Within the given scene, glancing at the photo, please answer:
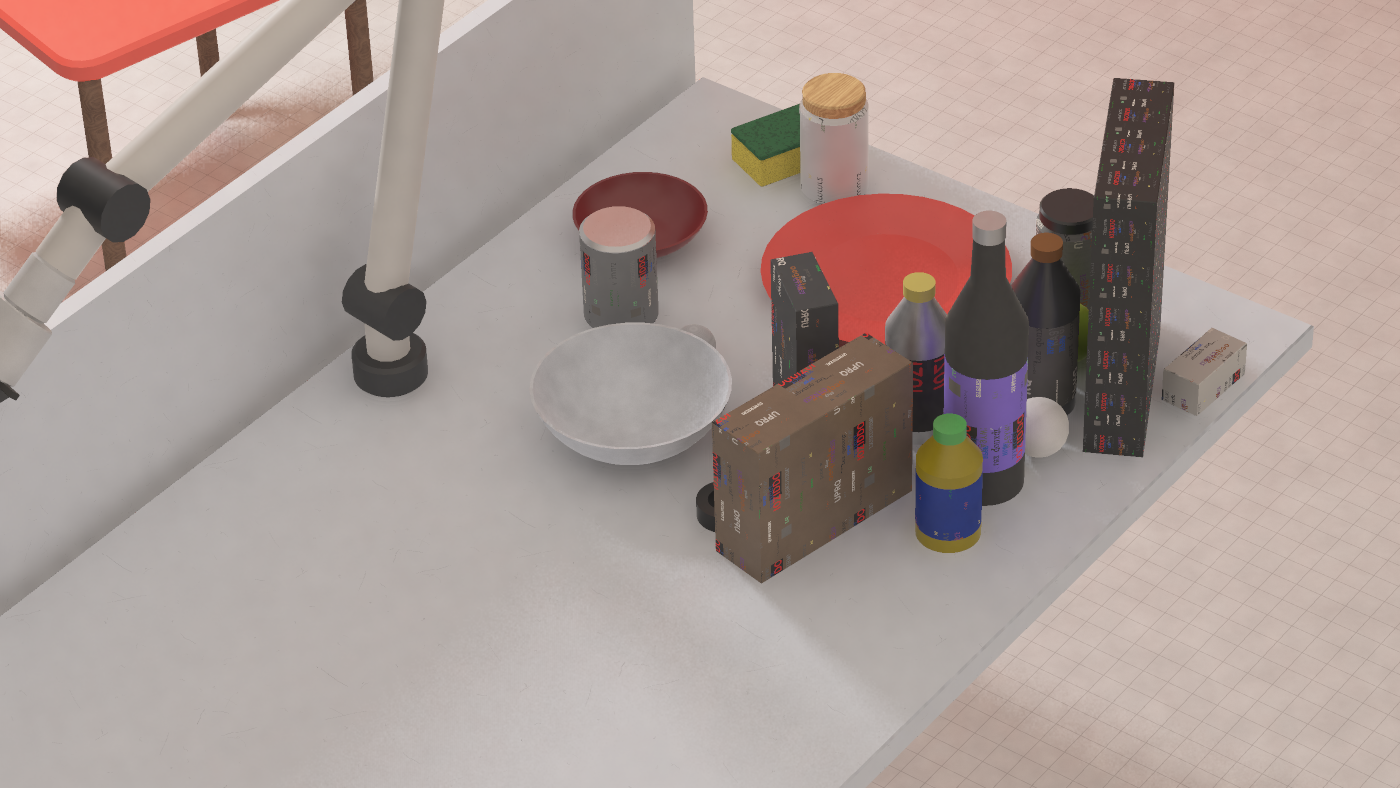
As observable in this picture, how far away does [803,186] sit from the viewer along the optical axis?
4113 mm

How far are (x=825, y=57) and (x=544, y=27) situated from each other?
1.514 metres

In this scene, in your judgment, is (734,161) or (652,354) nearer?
(652,354)

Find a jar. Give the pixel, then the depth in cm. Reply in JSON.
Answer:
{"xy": [834, 138], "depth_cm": 404.9}

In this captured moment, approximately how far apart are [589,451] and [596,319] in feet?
0.776

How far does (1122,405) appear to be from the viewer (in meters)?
3.750

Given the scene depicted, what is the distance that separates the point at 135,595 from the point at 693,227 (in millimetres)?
731

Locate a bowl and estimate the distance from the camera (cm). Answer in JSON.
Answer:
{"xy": [652, 198], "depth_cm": 410.6}

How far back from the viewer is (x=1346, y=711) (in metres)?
4.491

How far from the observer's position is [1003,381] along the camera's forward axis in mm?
3648

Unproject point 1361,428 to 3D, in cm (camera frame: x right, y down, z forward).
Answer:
(80.2, 4.2, 487.6)

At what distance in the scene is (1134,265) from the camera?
364.7 centimetres

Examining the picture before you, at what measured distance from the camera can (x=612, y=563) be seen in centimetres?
368.8

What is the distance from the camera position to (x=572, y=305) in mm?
3992

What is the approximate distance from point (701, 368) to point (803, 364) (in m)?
0.139

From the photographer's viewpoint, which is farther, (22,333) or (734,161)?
(734,161)

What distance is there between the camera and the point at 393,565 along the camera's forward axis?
3.694m

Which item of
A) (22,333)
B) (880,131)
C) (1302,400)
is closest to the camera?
(22,333)

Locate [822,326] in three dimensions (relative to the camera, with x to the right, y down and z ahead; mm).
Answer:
(113, -63, 3726)
